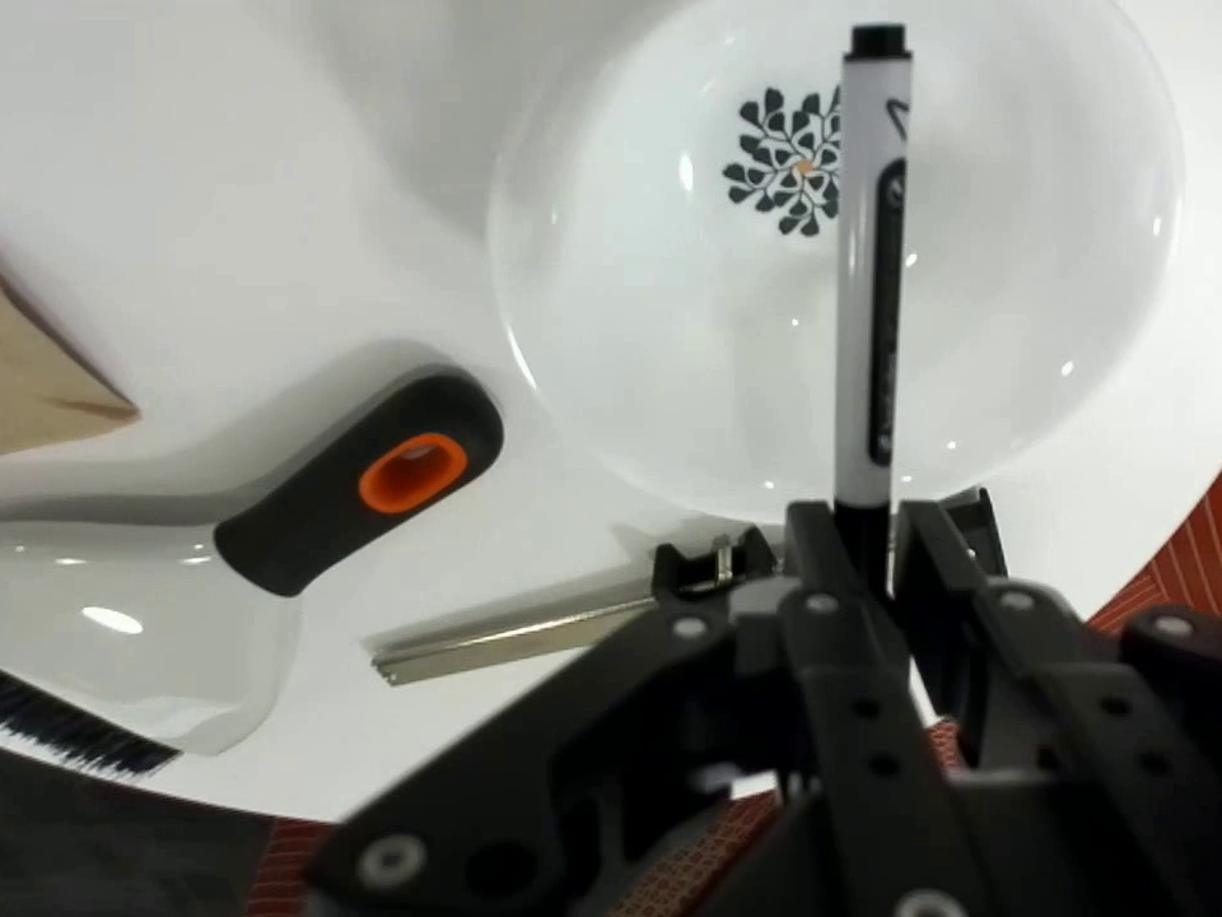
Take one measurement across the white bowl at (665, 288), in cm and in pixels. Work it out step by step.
Physical size ≈ 14.3 cm
Edges: (490, 260), (1167, 260)
Size in pixels = 1167 - 490 = 677 px
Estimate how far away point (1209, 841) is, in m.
0.076
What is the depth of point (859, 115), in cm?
12.8
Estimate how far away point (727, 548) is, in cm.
34.4
